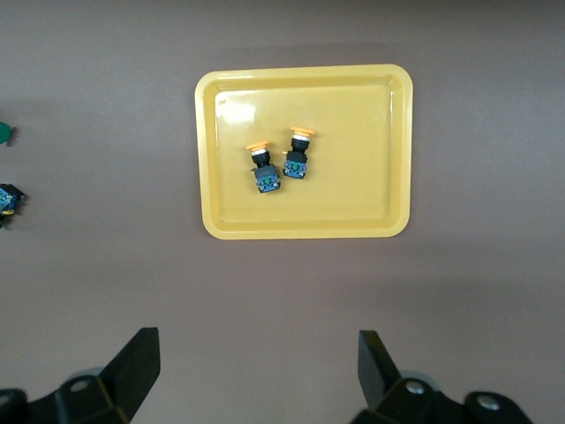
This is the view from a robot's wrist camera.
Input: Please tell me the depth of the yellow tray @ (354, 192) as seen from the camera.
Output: Around 56.9 centimetres
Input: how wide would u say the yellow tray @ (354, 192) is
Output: Around 33.6 centimetres
